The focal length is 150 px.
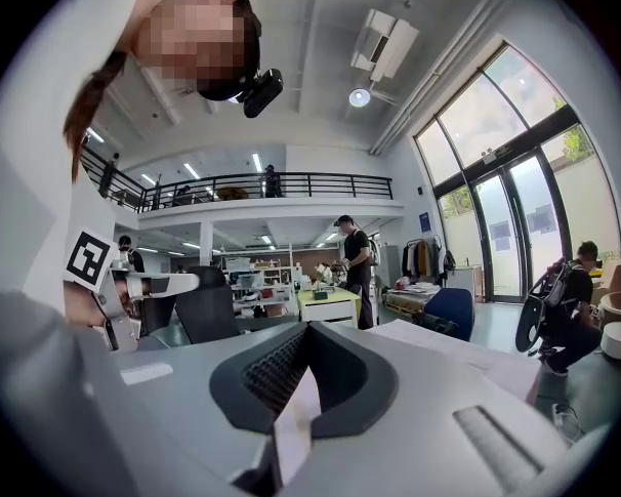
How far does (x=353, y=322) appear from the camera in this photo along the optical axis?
0.963 meters

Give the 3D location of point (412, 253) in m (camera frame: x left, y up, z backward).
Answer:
(-2.428, -0.126, -3.286)

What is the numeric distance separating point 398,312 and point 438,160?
3.792 meters

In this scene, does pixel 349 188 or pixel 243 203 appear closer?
pixel 243 203

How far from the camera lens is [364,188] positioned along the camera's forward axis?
13.915ft

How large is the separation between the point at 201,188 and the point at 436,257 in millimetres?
6293

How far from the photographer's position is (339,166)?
14.207ft

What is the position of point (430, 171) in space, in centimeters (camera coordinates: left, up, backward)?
(-313.8, 200.1, -316.5)

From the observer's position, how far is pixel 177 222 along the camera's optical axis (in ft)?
10.516

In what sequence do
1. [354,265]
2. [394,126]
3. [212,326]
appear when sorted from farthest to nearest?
[394,126] > [354,265] > [212,326]

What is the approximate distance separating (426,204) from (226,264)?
5.116 m

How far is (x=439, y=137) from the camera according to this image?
265.4 cm

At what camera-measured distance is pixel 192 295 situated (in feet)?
2.905

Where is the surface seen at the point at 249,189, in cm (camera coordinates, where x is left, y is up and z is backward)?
(173.7, 169.1, -406.9)

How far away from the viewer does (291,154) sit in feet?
13.929

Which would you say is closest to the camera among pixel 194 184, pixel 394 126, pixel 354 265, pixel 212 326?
pixel 212 326

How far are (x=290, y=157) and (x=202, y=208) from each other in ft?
9.399

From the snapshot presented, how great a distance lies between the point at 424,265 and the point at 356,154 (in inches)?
156.35

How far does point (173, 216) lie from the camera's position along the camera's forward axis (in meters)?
3.190

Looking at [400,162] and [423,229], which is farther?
[400,162]

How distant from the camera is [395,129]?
3354 millimetres

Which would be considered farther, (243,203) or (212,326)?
(243,203)

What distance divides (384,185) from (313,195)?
2353 millimetres
